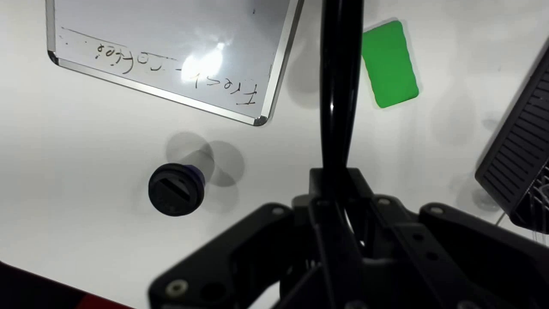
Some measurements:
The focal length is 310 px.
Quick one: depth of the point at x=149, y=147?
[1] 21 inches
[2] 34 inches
1

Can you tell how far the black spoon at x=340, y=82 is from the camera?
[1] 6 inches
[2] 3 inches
1

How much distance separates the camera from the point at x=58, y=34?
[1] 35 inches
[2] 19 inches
2

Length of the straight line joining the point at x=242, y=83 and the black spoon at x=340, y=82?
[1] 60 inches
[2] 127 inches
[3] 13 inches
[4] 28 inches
3

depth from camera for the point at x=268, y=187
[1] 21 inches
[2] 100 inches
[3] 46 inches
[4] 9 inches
1

